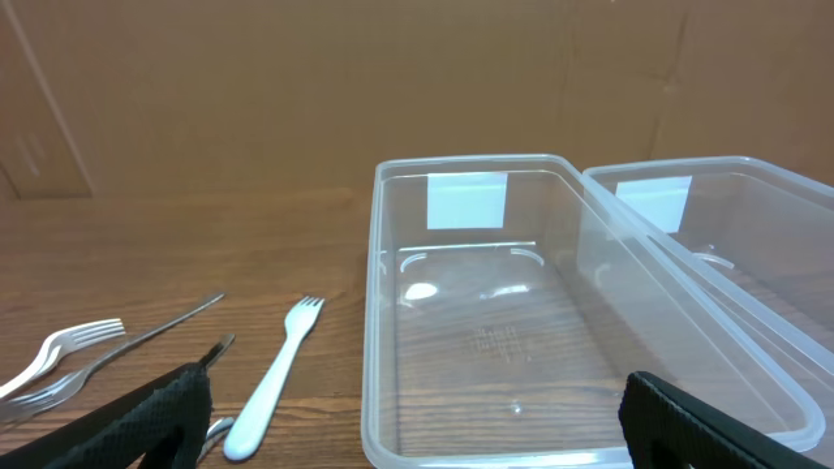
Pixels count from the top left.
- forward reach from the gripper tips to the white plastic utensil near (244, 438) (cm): 11.0
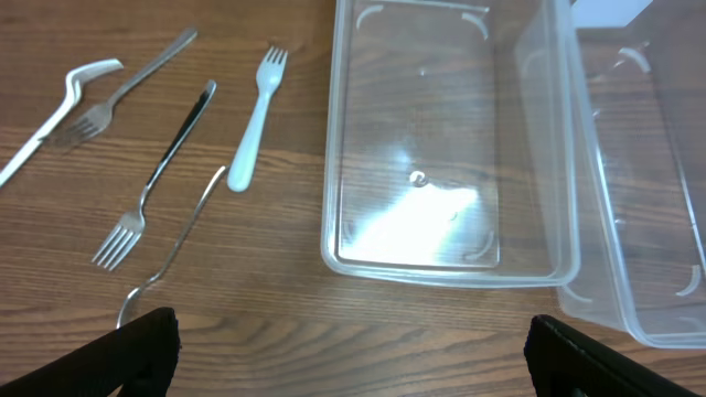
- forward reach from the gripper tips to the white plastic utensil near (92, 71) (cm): 30.5
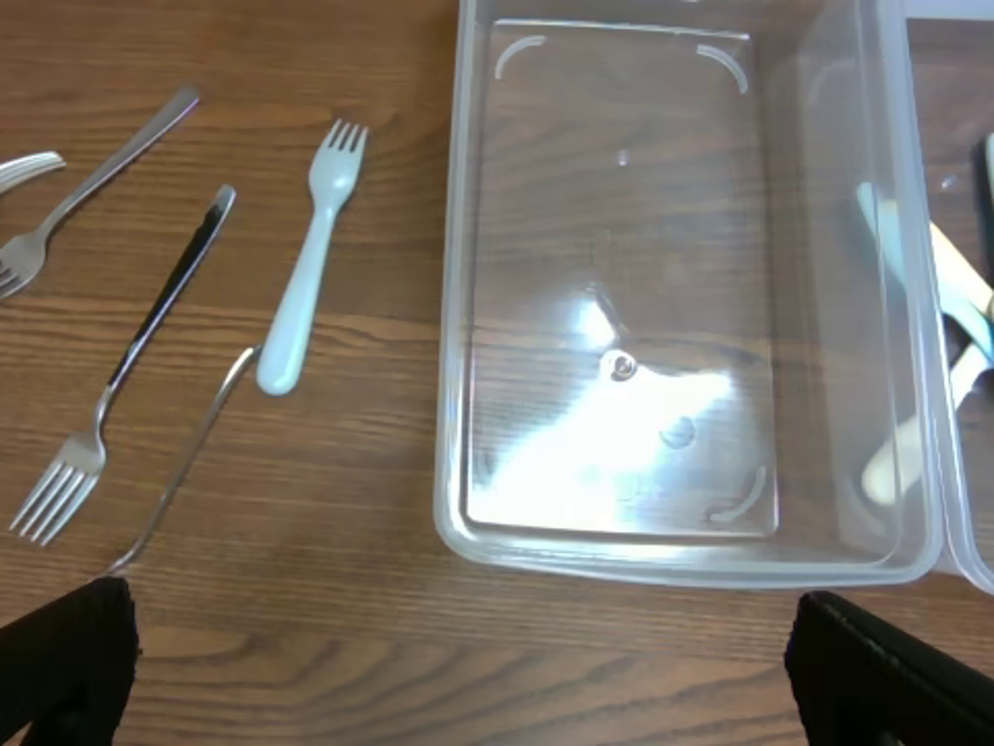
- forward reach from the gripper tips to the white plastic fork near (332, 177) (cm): 30.7
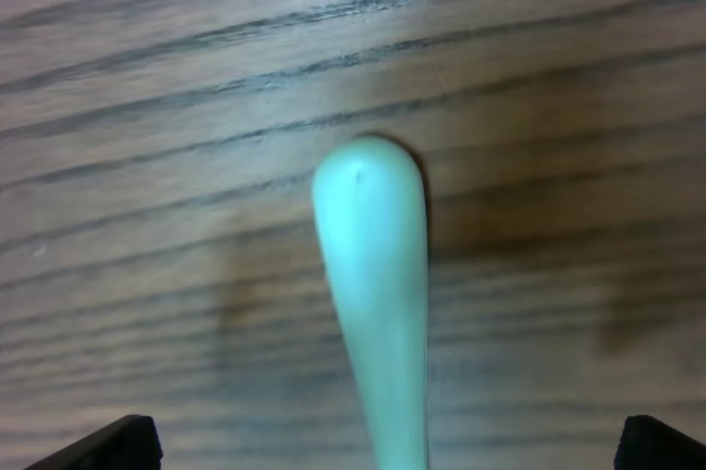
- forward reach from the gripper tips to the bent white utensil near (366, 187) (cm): 2.2
